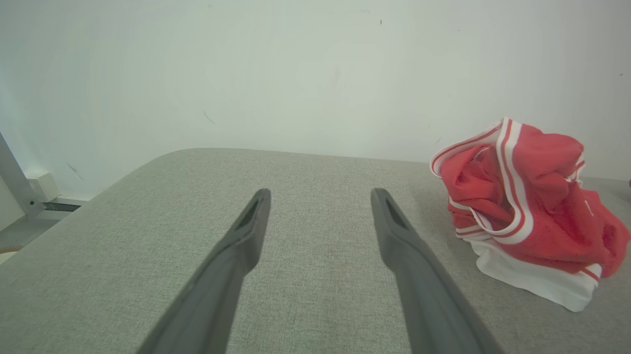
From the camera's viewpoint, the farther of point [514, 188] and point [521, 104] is point [521, 104].
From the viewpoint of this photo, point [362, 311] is 19.4 cm away.
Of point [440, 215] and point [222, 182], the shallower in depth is point [440, 215].
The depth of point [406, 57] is 54.1 cm.
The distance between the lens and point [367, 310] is 19.5 cm.
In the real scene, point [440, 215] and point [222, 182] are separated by 30.3 cm, point to point.
